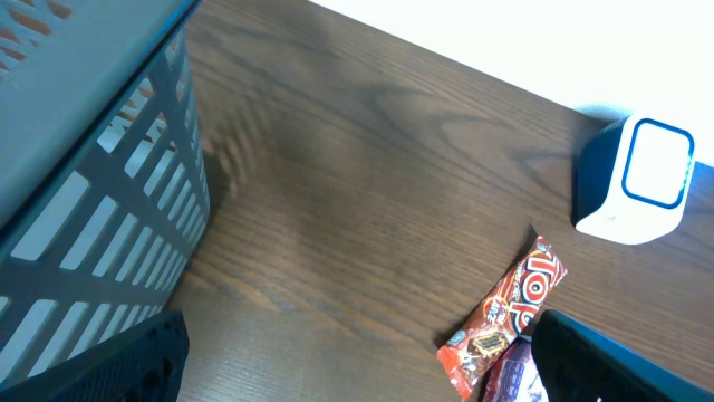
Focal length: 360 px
Is the orange-red candy bar on the gripper's right or left side?
Answer:
right
How far does the arm still need to advance before the fingertips are even with the orange-red candy bar in millimetres? No need to be exact.
Answer:
195
